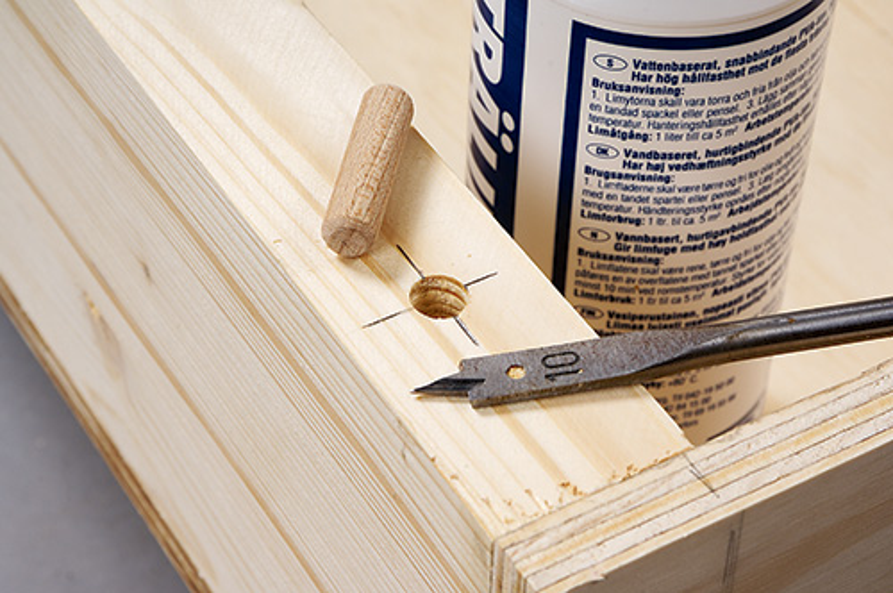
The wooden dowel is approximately 1 cm in width.
